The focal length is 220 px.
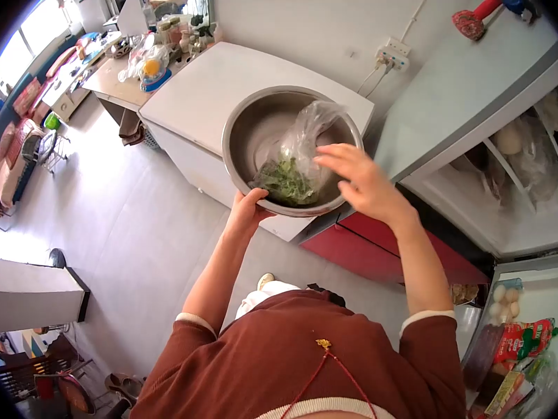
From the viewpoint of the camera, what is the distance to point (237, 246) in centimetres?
39.7

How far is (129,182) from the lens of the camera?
1407mm

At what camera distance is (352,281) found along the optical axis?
1.562 meters

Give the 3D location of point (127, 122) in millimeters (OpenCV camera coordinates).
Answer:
(-1011, -588, 1081)

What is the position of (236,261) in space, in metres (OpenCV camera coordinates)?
(-0.082, 0.100, 0.399)

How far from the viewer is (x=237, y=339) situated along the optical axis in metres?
0.230

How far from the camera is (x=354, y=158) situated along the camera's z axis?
29.5 cm

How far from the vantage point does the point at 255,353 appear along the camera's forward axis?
190 mm

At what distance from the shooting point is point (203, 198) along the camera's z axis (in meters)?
1.419

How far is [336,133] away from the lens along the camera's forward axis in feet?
1.861

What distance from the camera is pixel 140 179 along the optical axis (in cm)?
141.4

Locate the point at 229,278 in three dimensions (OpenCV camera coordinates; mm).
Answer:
(-96, 132, 390)
